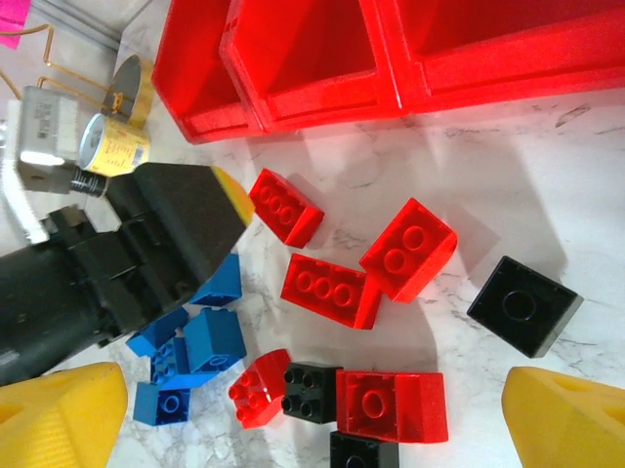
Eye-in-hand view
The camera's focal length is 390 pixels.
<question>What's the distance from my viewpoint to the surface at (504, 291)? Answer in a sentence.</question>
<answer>The distance from the camera to the surface at (504, 291) is 17 cm.</answer>
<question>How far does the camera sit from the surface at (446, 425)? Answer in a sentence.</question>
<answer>The surface at (446, 425) has a depth from the camera of 19 cm.</answer>
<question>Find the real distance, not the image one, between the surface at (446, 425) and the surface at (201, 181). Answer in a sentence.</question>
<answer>The direct distance between the surface at (446, 425) and the surface at (201, 181) works out to 17 cm.</answer>
